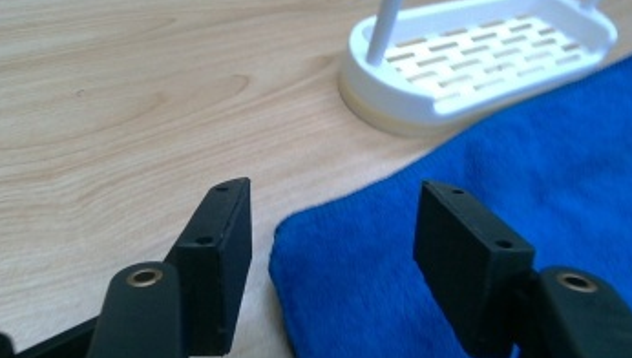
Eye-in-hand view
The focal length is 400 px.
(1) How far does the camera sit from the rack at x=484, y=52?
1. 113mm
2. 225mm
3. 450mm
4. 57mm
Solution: 2.
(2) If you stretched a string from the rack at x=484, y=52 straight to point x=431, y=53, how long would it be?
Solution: 33mm
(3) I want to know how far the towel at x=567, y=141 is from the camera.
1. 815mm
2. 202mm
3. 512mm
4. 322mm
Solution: 2.
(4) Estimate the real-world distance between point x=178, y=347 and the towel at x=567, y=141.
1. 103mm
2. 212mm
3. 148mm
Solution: 2.
